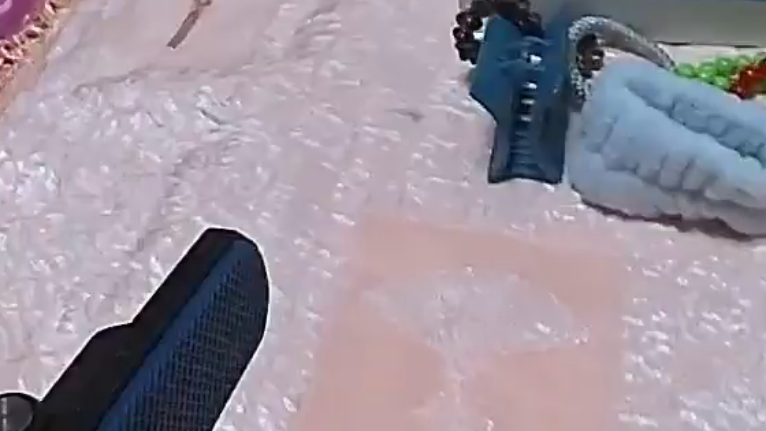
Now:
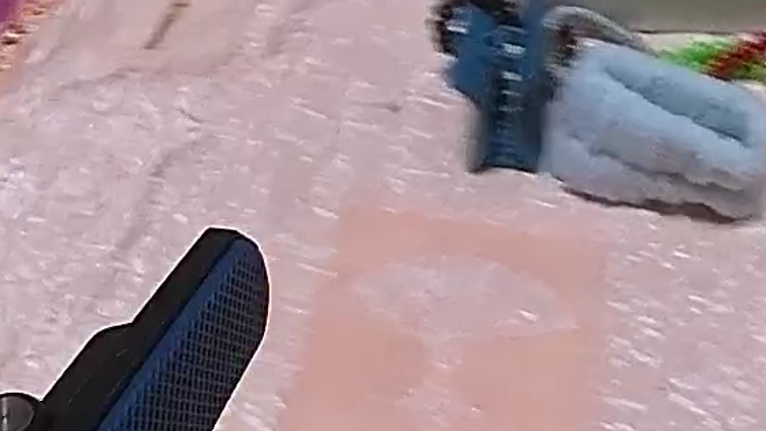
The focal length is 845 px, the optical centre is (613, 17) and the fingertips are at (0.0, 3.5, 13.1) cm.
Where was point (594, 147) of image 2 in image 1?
[614, 161]
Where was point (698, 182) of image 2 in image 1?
[715, 199]
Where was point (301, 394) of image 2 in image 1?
[313, 400]
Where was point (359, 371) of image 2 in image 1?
[372, 380]
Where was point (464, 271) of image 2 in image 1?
[480, 283]
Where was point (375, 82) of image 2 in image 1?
[397, 88]
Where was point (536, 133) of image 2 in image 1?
[557, 145]
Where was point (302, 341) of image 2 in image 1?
[316, 348]
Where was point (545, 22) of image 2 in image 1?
[570, 33]
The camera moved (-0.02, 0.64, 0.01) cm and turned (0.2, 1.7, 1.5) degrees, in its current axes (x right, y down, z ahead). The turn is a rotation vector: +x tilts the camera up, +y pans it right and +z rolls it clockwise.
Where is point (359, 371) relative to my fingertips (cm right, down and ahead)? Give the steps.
Match in image 1: (372, 380)
Lens distortion: large, but it has little effect on this depth
With the camera's turn undone = (372, 380) rotated by (-0.2, -1.7, -1.5) degrees = (354, 393)
Disparity in y = 393 - 371 = 22 px
Pixels from centre = 393 - 17 = 376 px
Depth = (focal length · move down - pixels from centre · move ahead) / disparity = (845 · 0.64 - 376 · 0.01) / 22 = (540.8 - 3.76) / 22 = 537.04 / 22 = 24.4 cm
Right of the camera ≈ -8.1 cm
Down from the camera ≈ 11.3 cm
Offset = (right, down, depth) - fingertips = (-8.1, 11.3, 24.4) - (0.0, 3.5, 13.1) = (-8.1, 7.8, 11.3) cm
Between the fingers? no
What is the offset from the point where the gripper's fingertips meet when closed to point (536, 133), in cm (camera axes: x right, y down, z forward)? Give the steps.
Match in image 1: (557, 145)
Lens distortion: small
With the camera's turn undone = (557, 145) rotated by (-0.2, -1.7, -1.5) degrees = (535, 150)
Disparity in y = 150 - 133 = 17 px
Pixels from centre = 150 - 17 = 133 px
Depth = (focal length · move down - pixels from centre · move ahead) / disparity = (845 · 0.64 - 133 · 0.01) / 17 = (540.8 - 1.33) / 17 = 539.47 / 17 = 31.7 cm
Right of the camera = (x - centre x) · depth / focal length = (536 - 613) · 31.7 / 845 = -2.9 cm
Down from the camera = (y - centre y) · depth / focal length = (133 - 17) · 31.7 / 845 = 4.4 cm
Offset = (right, down, depth) - fingertips = (-2.9, 4.4, 31.7) - (0.0, 3.5, 13.1) = (-2.9, 0.9, 18.6) cm
Between the fingers? no
